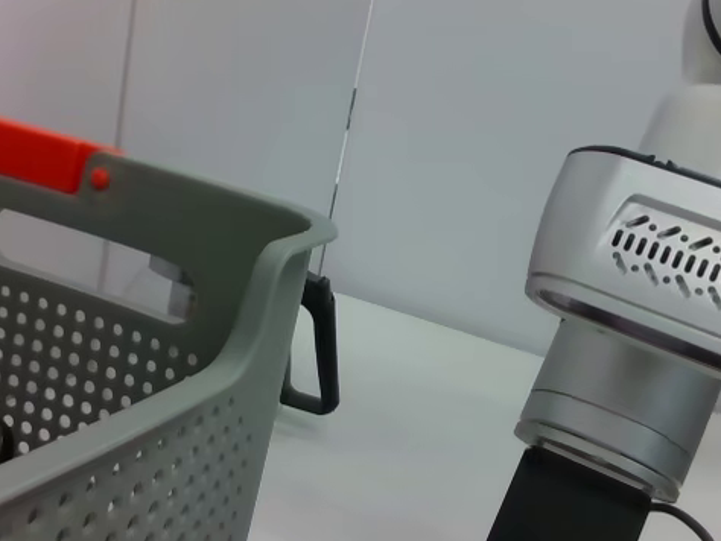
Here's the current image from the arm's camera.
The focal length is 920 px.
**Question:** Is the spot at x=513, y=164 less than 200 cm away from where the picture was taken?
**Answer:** Yep

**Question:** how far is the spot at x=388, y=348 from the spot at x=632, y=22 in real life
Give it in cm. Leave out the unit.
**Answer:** 36.5

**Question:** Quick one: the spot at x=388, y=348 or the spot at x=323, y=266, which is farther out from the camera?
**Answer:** spot at x=323, y=266

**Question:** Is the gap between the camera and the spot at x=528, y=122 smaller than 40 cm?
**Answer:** Nope

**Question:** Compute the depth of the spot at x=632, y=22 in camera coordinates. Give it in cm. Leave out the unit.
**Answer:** 84.5

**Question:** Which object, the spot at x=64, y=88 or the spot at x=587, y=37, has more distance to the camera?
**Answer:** spot at x=587, y=37

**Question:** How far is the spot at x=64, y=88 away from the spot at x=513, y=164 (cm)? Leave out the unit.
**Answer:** 46.7

